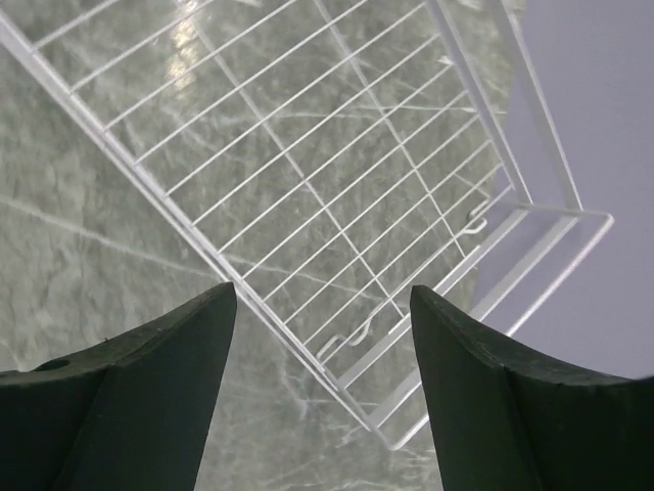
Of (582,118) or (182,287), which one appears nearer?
(182,287)

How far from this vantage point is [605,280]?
33.8 cm

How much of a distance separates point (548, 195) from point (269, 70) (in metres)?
0.285

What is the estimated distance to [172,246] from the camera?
12.44 inches

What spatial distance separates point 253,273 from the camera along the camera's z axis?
348 millimetres

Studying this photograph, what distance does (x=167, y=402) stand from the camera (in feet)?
0.306

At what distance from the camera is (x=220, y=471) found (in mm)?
369

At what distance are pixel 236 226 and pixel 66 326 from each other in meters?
0.145

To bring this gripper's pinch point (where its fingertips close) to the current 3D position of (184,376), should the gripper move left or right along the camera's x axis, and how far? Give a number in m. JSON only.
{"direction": "left", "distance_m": 0.034}

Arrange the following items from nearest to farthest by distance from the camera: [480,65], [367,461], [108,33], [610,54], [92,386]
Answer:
[92,386] < [108,33] < [610,54] < [480,65] < [367,461]

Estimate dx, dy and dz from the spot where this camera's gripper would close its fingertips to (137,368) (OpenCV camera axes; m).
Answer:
(-0.034, 0.007, -0.070)

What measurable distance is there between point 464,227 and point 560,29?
213 mm

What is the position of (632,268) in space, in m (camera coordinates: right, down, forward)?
(0.240, 0.020, 0.321)

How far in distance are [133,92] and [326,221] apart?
18.2 cm

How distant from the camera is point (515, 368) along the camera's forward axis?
7.3cm

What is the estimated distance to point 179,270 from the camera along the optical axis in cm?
32.1

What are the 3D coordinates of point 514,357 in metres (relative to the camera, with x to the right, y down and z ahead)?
(0.037, 0.024, 0.083)

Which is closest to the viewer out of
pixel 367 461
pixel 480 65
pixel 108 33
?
pixel 108 33

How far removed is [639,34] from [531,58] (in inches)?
3.87

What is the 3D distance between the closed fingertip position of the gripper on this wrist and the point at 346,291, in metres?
0.243

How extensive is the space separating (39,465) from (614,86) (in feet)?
1.424

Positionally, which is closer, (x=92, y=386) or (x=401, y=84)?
(x=92, y=386)

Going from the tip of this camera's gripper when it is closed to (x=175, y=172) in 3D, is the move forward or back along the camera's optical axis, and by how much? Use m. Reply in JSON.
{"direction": "forward", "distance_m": 0.158}

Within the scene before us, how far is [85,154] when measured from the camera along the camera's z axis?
0.280m

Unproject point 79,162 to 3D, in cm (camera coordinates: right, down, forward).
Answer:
(-18.0, -5.7, 28.0)

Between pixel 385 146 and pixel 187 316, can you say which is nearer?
pixel 187 316

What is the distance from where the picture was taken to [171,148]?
0.303 metres
